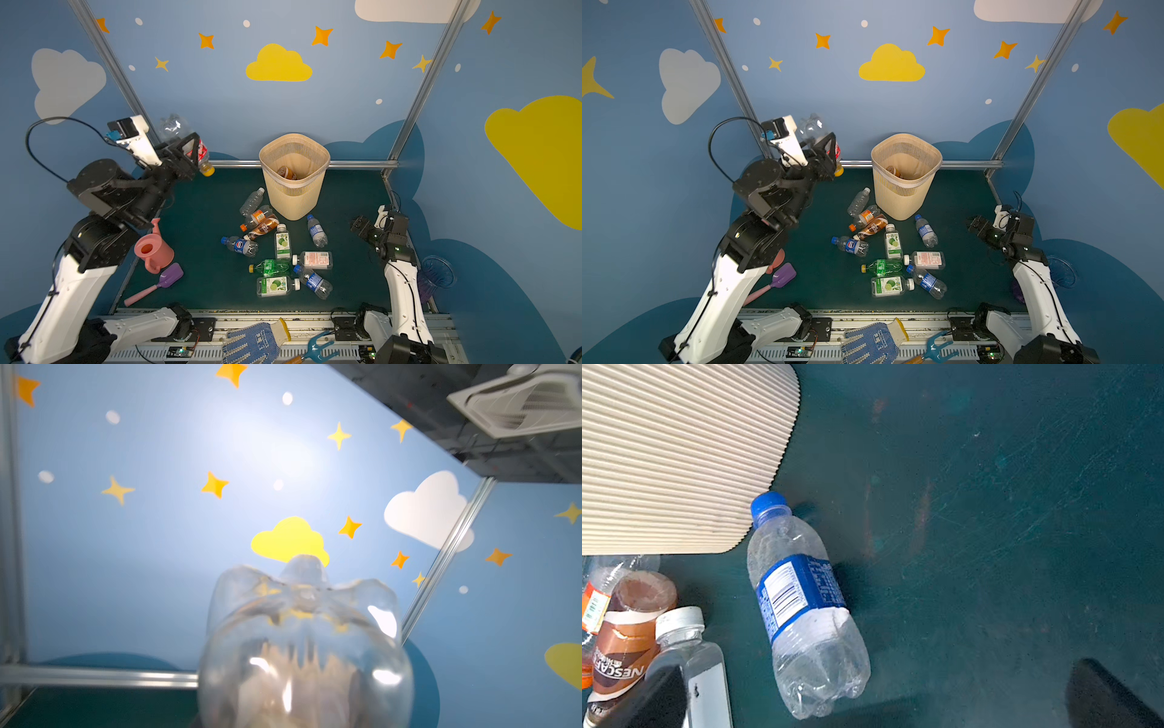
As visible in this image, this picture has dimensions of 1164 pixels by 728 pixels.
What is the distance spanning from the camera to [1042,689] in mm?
241

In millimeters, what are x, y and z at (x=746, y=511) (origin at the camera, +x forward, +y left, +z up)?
(364, 117, 32)

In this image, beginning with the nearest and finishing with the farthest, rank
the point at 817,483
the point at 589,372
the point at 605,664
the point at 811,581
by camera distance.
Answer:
the point at 589,372 < the point at 811,581 < the point at 817,483 < the point at 605,664

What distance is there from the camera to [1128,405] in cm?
21.9

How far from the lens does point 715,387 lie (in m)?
0.280

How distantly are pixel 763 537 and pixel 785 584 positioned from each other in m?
0.043

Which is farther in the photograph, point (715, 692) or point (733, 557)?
point (733, 557)

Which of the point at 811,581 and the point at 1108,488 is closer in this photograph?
the point at 1108,488

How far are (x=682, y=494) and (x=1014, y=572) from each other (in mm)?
245

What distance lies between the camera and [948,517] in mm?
275

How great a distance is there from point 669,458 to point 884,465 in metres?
0.159

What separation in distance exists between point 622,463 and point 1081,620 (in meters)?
0.293

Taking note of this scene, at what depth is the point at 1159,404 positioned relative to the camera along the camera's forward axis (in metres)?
0.211

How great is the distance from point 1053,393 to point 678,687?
0.801 ft

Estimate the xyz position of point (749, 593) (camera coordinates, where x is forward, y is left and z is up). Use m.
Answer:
(0.374, 0.113, -0.036)

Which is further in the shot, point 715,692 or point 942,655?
point 715,692

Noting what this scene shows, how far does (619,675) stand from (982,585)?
347mm

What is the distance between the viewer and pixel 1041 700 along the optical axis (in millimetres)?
241

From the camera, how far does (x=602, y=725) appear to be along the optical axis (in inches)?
3.13

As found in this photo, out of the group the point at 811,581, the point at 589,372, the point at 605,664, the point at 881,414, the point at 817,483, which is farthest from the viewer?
the point at 605,664

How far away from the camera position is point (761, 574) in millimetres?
293

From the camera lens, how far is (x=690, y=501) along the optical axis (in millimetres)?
311

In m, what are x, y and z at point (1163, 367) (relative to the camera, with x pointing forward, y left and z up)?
(0.210, -0.162, 0.093)
